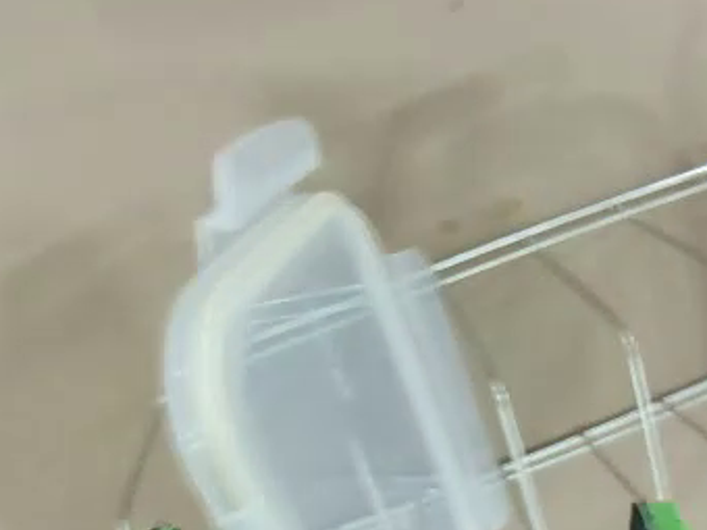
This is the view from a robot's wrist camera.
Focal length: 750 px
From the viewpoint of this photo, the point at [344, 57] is 27.9 centimetres away.
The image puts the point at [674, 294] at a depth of 29.2 centimetres.
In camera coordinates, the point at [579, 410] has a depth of 30.2 centimetres.
